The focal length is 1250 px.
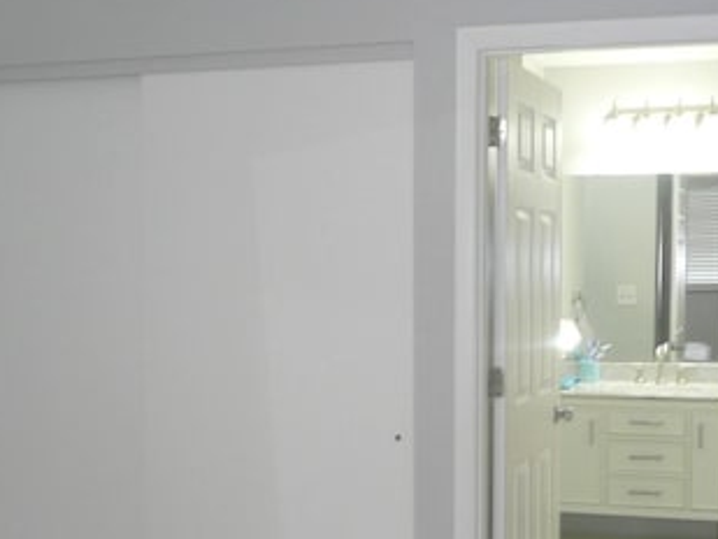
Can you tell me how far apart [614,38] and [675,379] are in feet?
8.92

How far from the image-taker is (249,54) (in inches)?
149

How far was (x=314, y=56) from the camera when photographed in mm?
3709

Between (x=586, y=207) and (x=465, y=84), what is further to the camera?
(x=586, y=207)

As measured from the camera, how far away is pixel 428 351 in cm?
355

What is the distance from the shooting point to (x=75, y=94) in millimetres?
4059

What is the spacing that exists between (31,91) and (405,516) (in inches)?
71.4

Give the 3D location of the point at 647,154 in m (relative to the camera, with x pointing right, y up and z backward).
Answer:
(1.33, 0.53, -5.75)

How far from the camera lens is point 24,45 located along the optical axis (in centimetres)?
405

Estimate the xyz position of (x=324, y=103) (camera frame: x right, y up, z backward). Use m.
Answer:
(-0.10, 0.48, -3.71)

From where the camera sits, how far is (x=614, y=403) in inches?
214

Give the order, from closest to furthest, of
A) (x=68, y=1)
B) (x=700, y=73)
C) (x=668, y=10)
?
(x=668, y=10) < (x=68, y=1) < (x=700, y=73)

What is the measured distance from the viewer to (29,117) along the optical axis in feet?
13.5

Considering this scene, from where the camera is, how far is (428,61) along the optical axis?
356 cm

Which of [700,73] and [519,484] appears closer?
[519,484]

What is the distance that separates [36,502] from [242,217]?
1.19m

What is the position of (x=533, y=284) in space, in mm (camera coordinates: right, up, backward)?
(543, -47, -3883)

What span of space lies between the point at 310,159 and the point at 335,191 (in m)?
0.13

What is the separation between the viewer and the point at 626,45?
11.1ft

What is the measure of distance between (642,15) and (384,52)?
2.42 ft

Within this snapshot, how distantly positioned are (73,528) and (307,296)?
1125 mm

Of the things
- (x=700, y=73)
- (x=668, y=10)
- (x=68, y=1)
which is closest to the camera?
(x=668, y=10)

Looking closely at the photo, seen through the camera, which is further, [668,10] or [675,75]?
[675,75]
